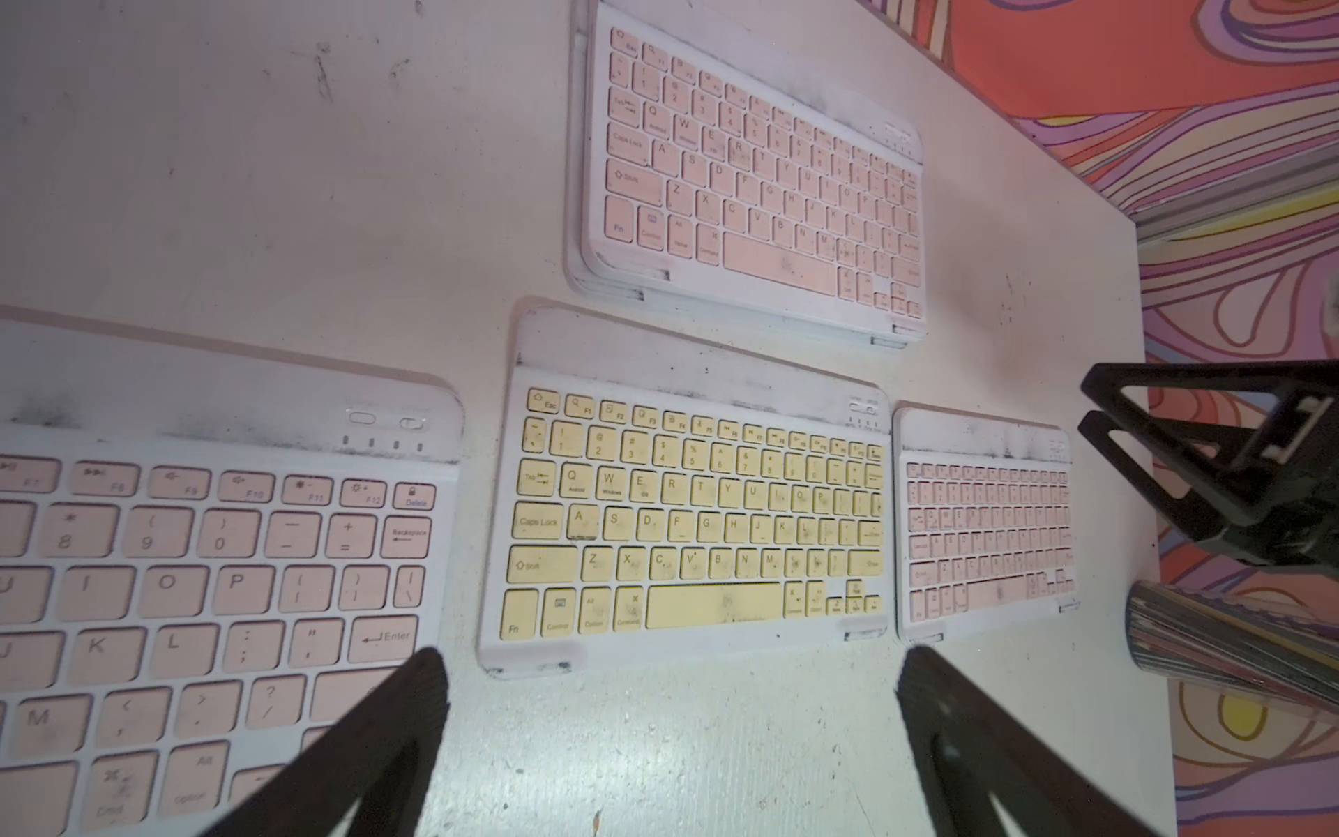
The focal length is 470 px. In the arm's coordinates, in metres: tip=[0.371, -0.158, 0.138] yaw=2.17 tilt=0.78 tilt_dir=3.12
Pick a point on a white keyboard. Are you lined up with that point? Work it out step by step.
White keyboard: at (225, 577)
Spot straight below the gripper: (529, 574)
Offset right in the picture ≈ -0.098 m
Offset up in the picture ≈ 0.007 m
Picture right, in the arm's axes = (cos(yaw), sin(yaw)) = (cos(2.17), sin(2.17)) = (-0.564, 0.826)
Picture up, in the arm's axes = (-sin(yaw), cos(yaw)) = (-0.826, -0.564)
Move = offset right · picture right + offset up · picture up = -0.098 · (-0.564, 0.826) + 0.007 · (-0.826, -0.564) = (0.049, -0.085) m
New position = tip + move = (0.371, -0.158) + (0.049, -0.085) = (0.420, -0.243) m
Distance to move = √(0.049² + (-0.085)²) = 0.098 m
Lined up (within 0.02 m)? 0.098 ≥ 0.02, so no
